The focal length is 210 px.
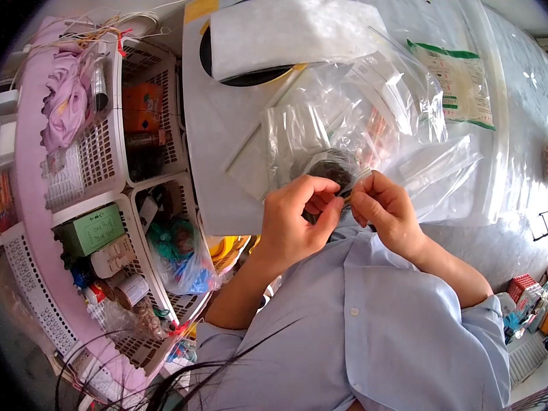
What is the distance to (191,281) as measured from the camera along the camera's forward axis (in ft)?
2.56

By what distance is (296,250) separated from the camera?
22.8 centimetres

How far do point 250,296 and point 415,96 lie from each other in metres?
0.37

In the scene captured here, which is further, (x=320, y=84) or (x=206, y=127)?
(x=206, y=127)

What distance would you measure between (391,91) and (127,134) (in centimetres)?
85.4

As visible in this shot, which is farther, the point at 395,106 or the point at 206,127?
the point at 206,127

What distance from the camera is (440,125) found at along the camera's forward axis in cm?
26.0

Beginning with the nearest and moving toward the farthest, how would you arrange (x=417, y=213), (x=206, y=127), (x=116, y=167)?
1. (x=417, y=213)
2. (x=206, y=127)
3. (x=116, y=167)

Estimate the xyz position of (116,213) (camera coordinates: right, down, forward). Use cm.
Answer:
(-49.4, 2.3, 52.1)

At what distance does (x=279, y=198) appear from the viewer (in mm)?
220

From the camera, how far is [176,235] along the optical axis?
0.80m

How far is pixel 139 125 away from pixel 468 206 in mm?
1104

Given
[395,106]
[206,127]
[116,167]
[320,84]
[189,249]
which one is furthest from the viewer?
[189,249]

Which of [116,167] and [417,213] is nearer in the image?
[417,213]

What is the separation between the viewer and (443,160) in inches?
12.83

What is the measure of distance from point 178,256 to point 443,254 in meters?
0.90

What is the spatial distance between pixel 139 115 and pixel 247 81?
610mm

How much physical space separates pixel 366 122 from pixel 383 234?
23.8 centimetres

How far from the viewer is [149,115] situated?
696 mm

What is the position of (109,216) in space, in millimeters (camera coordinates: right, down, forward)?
(-504, 29, 492)

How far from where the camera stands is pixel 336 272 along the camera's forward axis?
0.817 ft

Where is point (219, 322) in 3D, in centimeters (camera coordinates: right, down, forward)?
(-9.4, 19.1, 29.7)

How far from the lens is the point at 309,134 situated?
36.2cm
